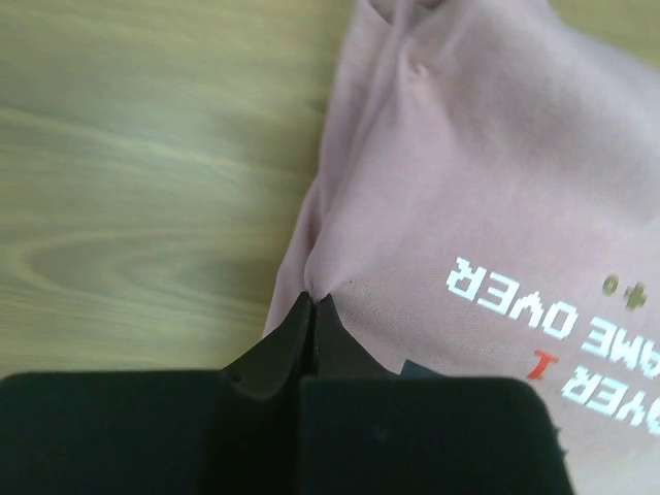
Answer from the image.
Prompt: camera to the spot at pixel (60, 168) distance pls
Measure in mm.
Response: 155 mm from the camera.

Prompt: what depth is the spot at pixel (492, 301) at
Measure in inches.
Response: 6.6 in from the camera.

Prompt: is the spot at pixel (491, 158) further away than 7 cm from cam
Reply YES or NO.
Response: YES

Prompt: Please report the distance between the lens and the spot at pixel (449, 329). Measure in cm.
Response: About 16.5 cm from the camera.

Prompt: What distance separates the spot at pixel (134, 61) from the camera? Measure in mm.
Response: Somewhere near 150 mm.

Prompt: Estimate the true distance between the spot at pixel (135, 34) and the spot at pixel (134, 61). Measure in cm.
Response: Roughly 0.9 cm in a straight line.

